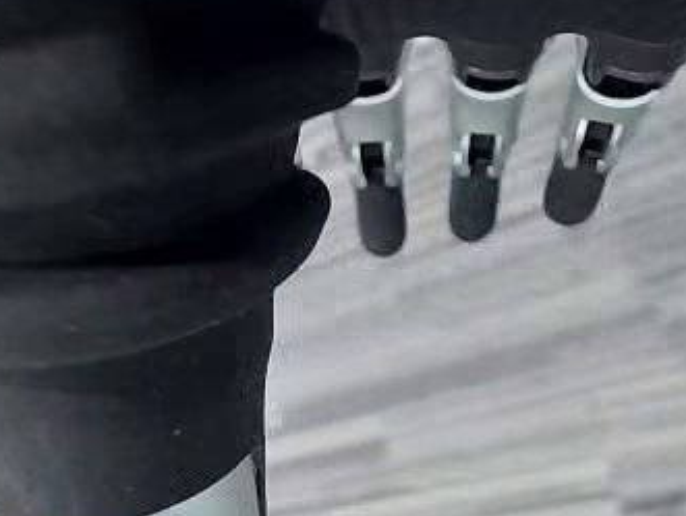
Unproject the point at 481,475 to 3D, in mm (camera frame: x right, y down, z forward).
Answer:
(134, 214, 586)

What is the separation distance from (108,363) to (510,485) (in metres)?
0.56

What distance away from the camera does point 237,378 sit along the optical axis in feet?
0.30

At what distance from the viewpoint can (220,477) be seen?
0.10 metres

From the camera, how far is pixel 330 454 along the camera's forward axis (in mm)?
703

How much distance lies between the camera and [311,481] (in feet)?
2.36

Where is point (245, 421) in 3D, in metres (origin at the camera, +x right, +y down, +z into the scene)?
(-0.015, 0.026, 0.100)

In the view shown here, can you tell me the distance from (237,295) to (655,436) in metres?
0.51

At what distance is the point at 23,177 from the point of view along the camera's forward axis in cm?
6.3

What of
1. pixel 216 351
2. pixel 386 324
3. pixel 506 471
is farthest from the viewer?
pixel 386 324

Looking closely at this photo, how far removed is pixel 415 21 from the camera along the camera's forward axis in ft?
0.37

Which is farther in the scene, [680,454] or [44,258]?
[680,454]

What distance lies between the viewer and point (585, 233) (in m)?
0.53

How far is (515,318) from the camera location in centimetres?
57.0

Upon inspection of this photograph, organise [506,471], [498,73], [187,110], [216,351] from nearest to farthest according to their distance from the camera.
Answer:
[187,110] < [216,351] < [498,73] < [506,471]

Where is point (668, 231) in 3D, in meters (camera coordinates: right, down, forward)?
(0.267, -0.024, 0.486)

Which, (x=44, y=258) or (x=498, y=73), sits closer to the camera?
(x=44, y=258)

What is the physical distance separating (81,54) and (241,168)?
0.02 m

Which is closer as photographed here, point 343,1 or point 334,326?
point 343,1

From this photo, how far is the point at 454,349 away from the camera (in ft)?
2.00

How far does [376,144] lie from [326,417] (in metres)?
0.55

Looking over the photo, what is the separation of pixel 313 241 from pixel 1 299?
0.03 meters

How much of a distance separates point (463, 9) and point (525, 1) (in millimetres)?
11
